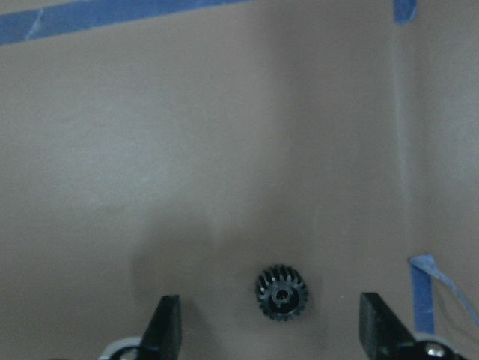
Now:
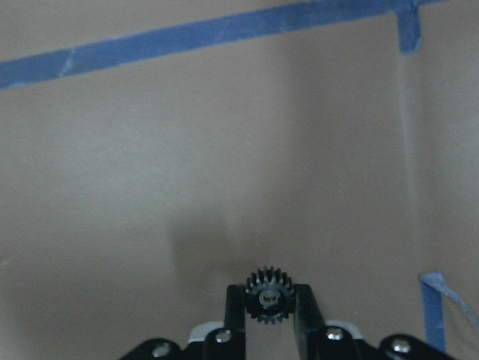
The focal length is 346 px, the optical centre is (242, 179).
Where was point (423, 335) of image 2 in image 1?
[412, 319]
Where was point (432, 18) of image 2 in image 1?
out of view
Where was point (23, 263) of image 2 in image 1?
out of view
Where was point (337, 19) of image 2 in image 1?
out of view
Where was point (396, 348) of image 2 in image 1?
on the gripper
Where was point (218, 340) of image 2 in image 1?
on the gripper
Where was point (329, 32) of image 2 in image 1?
out of view
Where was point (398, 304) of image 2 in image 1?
[386, 288]
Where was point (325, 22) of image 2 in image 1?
out of view
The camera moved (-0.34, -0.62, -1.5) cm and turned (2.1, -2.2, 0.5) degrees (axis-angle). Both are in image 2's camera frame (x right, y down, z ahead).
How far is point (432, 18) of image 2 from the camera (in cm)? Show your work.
In image 1: out of view, so can't triangulate
Estimated depth ≈ 15.6 cm
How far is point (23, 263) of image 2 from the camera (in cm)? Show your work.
In image 1: out of view, so can't triangulate
Estimated depth ≈ 16.7 cm
